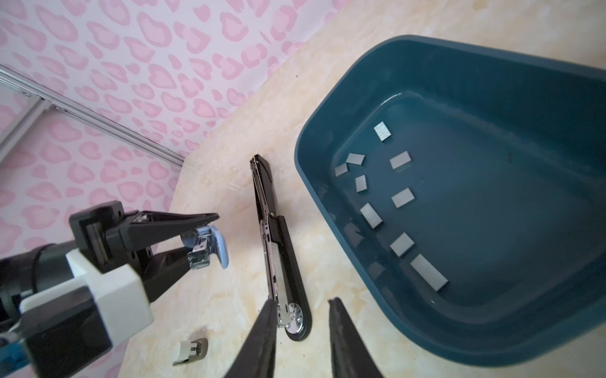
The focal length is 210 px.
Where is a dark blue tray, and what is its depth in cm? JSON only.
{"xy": [495, 118], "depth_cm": 17.8}
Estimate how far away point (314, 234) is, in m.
0.276
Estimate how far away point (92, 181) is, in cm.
66.8
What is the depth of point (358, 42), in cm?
36.1
